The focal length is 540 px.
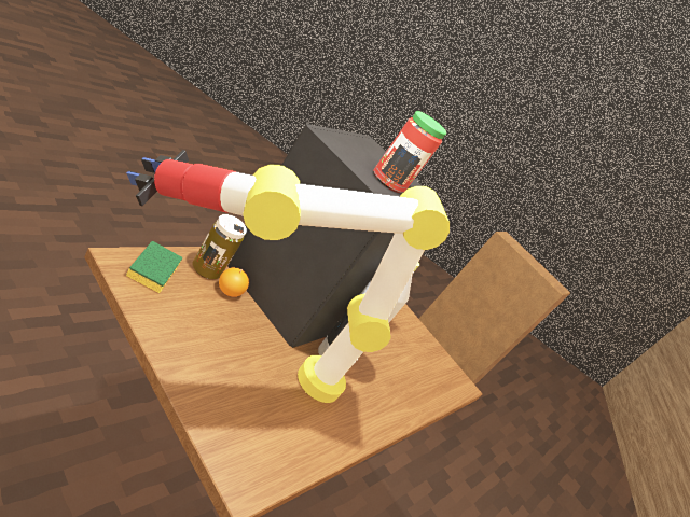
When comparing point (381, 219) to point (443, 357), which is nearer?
point (381, 219)

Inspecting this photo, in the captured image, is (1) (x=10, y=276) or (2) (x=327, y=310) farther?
(1) (x=10, y=276)

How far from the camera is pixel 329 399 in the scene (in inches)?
43.32

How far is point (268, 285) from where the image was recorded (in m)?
1.204

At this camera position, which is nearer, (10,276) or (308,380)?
(308,380)

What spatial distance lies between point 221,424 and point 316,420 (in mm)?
208

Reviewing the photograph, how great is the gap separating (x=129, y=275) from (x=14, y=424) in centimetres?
98.1

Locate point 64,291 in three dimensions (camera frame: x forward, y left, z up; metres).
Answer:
(2.160, 1.133, -0.133)

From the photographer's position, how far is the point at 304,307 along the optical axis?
1.148 meters

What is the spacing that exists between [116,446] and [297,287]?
1084mm

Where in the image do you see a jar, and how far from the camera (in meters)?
(409, 152), 1.043 meters

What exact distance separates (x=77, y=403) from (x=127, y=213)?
1190 millimetres

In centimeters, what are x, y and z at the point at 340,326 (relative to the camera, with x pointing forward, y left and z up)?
(117.9, 1.1, -15.1)

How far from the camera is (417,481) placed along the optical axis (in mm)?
2456

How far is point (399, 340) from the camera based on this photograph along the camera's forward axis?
145.2 centimetres

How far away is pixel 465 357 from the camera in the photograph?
8.969 feet

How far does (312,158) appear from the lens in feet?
3.616

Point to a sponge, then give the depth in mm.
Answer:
(154, 266), 1096 mm

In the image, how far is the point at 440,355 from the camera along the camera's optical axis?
1512 mm
